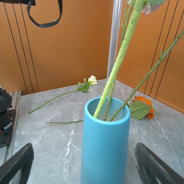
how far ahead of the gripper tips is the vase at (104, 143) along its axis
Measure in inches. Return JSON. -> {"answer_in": 1.4}
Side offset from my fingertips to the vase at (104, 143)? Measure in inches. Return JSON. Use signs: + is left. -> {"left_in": -1.2}
